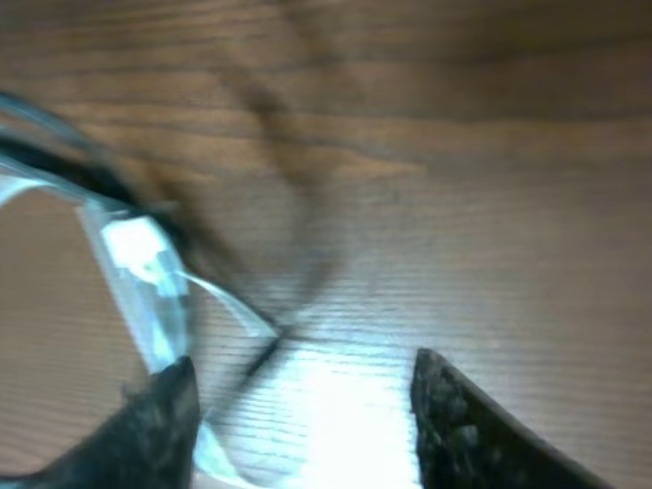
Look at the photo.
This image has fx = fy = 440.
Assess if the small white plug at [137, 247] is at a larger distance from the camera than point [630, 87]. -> yep
